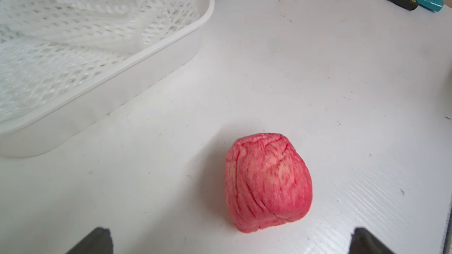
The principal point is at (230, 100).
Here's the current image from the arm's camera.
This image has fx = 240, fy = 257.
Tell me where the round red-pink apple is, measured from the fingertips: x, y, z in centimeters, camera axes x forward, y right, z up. (7.0, 2.6, -0.1)
